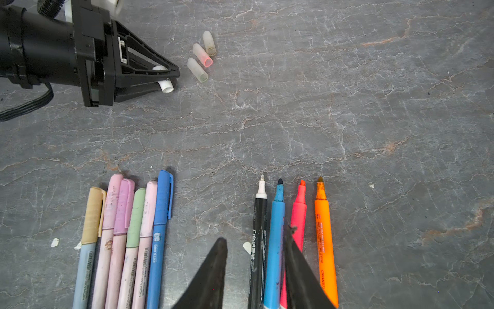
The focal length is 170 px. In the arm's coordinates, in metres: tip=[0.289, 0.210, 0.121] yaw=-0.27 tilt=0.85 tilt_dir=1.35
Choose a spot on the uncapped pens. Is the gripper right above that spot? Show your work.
Uncapped pens: pixel (299, 214)
Going straight down, the gripper lands at: (256, 238)
Error right in the image ≈ 0.046 m
Error up in the image ≈ 0.023 m
Image right, in the arm's axes = (cos(yaw), sin(yaw)) = (cos(-0.27), sin(-0.27)) = (0.964, -0.267)
Image up, in the arm's axes = (-sin(yaw), cos(yaw)) = (0.267, 0.964)
Move = error right × image right + error up × image up = 0.046 × (0.964, -0.267) + 0.023 × (0.267, 0.964) = (0.050, 0.010) m
New position = tip + move = (0.289, 0.210) + (0.050, 0.010) = (0.339, 0.220) m
Length of the move = √(0.050² + 0.010²) = 0.051 m
Lined up (within 0.02 m)? 0.051 ≥ 0.02, so no
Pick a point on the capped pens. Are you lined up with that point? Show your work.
Capped pens: pixel (124, 225)
Going straight down, the gripper lands at: (256, 238)
Error right in the image ≈ -0.146 m
Error up in the image ≈ 0.010 m
Image right, in the arm's axes = (cos(yaw), sin(yaw)) = (cos(-0.27), sin(-0.27)) = (0.964, -0.267)
Image up, in the arm's axes = (-sin(yaw), cos(yaw)) = (0.267, 0.964)
Move = error right × image right + error up × image up = -0.146 × (0.964, -0.267) + 0.010 × (0.267, 0.964) = (-0.138, 0.049) m
New position = tip + move = (0.289, 0.210) + (-0.138, 0.049) = (0.151, 0.259) m
Length of the move = √((-0.138)² + 0.049²) = 0.146 m
Lined up (within 0.02 m)? 0.146 ≥ 0.02, so no
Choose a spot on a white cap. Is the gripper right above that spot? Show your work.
White cap: pixel (166, 86)
Going straight down, the gripper lands at: (256, 238)
Error right in the image ≈ -0.126 m
Error up in the image ≈ 0.179 m
Image right, in the arm's axes = (cos(yaw), sin(yaw)) = (cos(-0.27), sin(-0.27)) = (0.964, -0.267)
Image up, in the arm's axes = (-sin(yaw), cos(yaw)) = (0.267, 0.964)
Move = error right × image right + error up × image up = -0.126 × (0.964, -0.267) + 0.179 × (0.267, 0.964) = (-0.074, 0.206) m
New position = tip + move = (0.289, 0.210) + (-0.074, 0.206) = (0.215, 0.416) m
Length of the move = √((-0.074)² + 0.206²) = 0.219 m
Lined up (within 0.02 m)? 0.219 ≥ 0.02, so no
